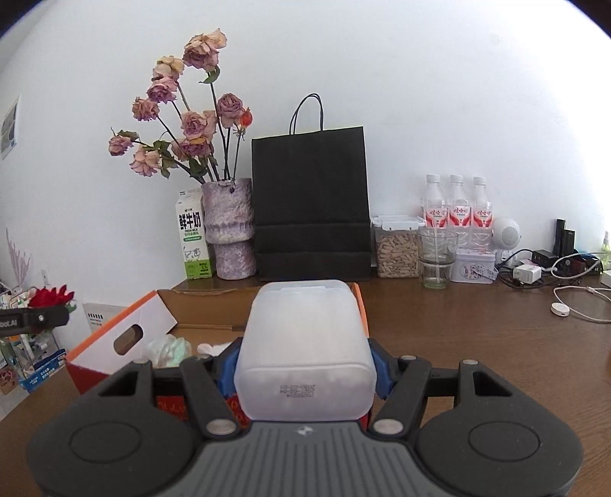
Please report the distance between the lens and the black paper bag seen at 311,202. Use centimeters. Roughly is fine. 59
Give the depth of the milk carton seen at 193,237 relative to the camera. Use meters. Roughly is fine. 0.68
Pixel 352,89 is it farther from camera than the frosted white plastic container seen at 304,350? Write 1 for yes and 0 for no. 1
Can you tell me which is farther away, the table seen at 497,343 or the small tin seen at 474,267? small tin
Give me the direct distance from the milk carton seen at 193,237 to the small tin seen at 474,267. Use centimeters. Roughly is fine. 67
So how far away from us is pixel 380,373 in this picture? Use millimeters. 100
